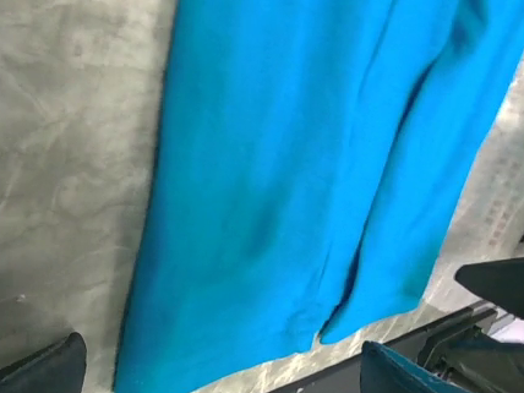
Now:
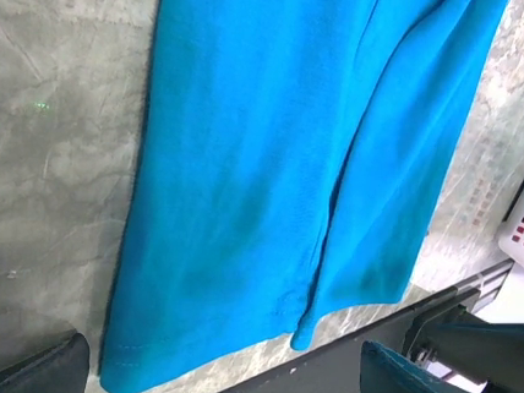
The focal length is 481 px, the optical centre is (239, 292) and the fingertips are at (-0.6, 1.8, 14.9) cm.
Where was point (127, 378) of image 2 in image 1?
out of view
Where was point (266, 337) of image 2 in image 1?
[275, 356]
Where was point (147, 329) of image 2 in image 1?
[158, 348]
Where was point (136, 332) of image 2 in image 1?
[147, 351]
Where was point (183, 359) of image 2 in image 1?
[192, 376]
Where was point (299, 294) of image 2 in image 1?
[309, 314]
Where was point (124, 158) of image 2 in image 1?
[128, 190]
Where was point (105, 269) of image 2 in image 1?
[111, 293]
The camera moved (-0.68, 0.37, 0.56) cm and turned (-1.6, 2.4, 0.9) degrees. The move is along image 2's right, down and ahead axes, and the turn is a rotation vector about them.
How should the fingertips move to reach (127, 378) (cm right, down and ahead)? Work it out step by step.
Same point in image 1: out of view, so can't triangulate
Depth by eye ≈ 16.4 cm
Right of the camera = (x − centre x) × depth ÷ focal length = (127 − 239) × 16.4 ÷ 481 = -3.8 cm
Down from the camera = (y − centre y) × depth ÷ focal length = (378 − 292) × 16.4 ÷ 481 = 2.9 cm
From the fingertips = (right, down, depth) − fingertips = (-3.8, 2.9, 16.4) − (-0.6, 1.8, 14.9) = (-3.2, 1.1, 1.5) cm
Would the fingertips close on that exact spot? no
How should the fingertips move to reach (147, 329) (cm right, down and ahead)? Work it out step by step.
Same point in image 1: (158, 348)
Lens distortion: small
With the camera's turn undone = (158, 348) rotated by (1.6, -2.4, -0.9) degrees = (138, 336)
Disparity in x = 138 − 147 = -9 px, too small to triangulate
Depth by eye ≈ 15.9 cm
Right of the camera = (x − centre x) × depth ÷ focal length = (147 − 239) × 15.9 ÷ 481 = -3.0 cm
Down from the camera = (y − centre y) × depth ÷ focal length = (329 − 292) × 15.9 ÷ 481 = 1.2 cm
From the fingertips = (right, down, depth) − fingertips = (-3.0, 1.2, 15.9) − (-0.6, 1.8, 14.9) = (-2.4, -0.6, 1.0) cm
Would the fingertips close on that exact spot? maybe
